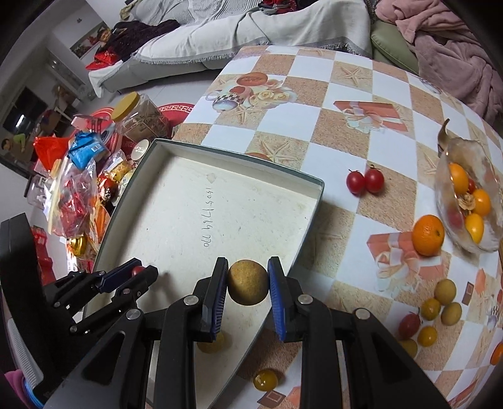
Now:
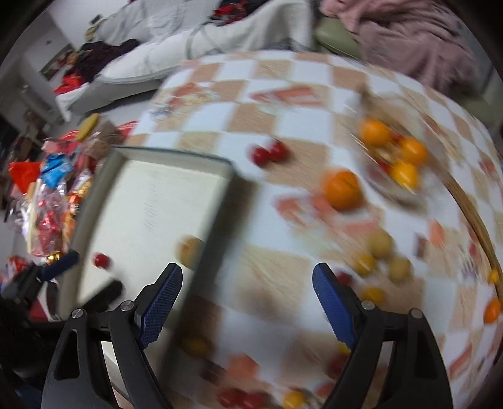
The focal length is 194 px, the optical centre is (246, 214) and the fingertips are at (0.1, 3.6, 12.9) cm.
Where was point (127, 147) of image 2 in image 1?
[176, 143]
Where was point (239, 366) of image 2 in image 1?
[298, 392]
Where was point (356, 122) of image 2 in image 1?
[438, 158]
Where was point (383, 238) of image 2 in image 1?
[451, 287]
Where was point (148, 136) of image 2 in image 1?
[207, 127]
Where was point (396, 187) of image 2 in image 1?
[468, 238]
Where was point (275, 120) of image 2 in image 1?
[365, 138]
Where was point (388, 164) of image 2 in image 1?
[462, 212]
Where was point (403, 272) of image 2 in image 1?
[455, 317]
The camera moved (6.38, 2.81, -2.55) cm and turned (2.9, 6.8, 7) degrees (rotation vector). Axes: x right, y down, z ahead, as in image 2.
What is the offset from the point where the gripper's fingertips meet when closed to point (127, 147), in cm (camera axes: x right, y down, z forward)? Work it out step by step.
Match in image 1: (176, 143)
Lens distortion: too large to triangulate
Depth by eye ~ 22.0 cm
Right of the camera ~ -16.6 cm
Down from the camera ~ -9.4 cm
Offset = (right, down, depth) - fingertips = (-16.6, -9.4, 22.0) - (0.1, 3.6, 12.9) = (-16.7, -13.0, 9.1) cm
Between the fingers? no
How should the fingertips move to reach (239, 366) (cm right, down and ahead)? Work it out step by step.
Match in image 1: (298, 392)
Lens distortion: too large to triangulate
Depth by eye ~ 13.9 cm
Right of the camera ~ -0.7 cm
Down from the camera ~ 14.0 cm
Offset = (right, down, depth) - fingertips = (-0.7, 14.0, 13.9) - (0.1, 3.6, 12.9) = (-0.8, 10.4, 1.0) cm
Between the fingers? no
